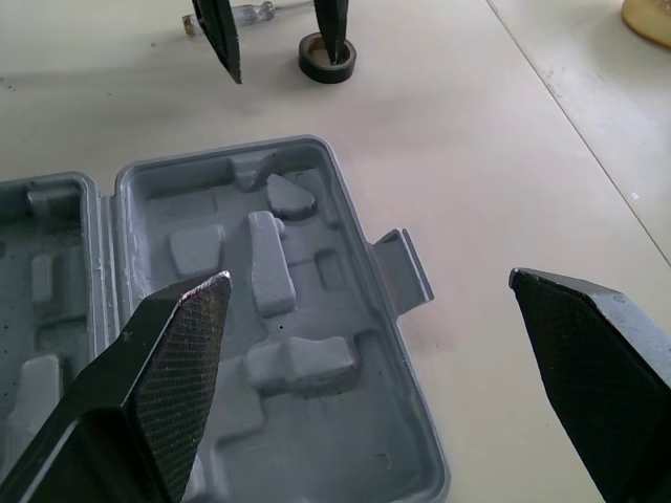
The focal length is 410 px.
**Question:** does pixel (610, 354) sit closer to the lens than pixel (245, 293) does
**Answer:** Yes

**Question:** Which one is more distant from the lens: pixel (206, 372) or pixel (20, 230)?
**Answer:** Pixel (20, 230)

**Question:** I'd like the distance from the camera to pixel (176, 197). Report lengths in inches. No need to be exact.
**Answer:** ~9 inches

